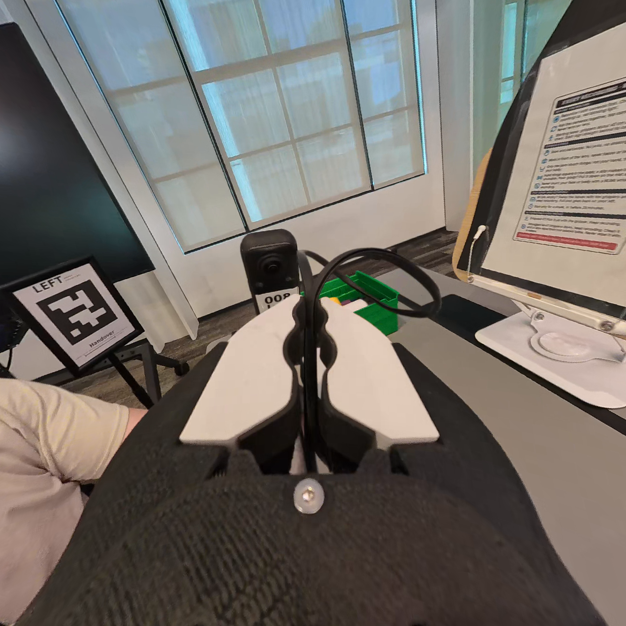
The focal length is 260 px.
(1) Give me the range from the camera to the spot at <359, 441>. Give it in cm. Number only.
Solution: 6.8
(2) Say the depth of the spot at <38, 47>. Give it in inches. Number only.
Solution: 74.1
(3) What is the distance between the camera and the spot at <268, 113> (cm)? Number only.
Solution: 257.0
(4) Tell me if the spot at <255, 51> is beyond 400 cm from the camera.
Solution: no
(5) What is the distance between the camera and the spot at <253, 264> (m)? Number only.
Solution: 0.208
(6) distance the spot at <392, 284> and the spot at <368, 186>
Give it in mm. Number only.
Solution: 2674
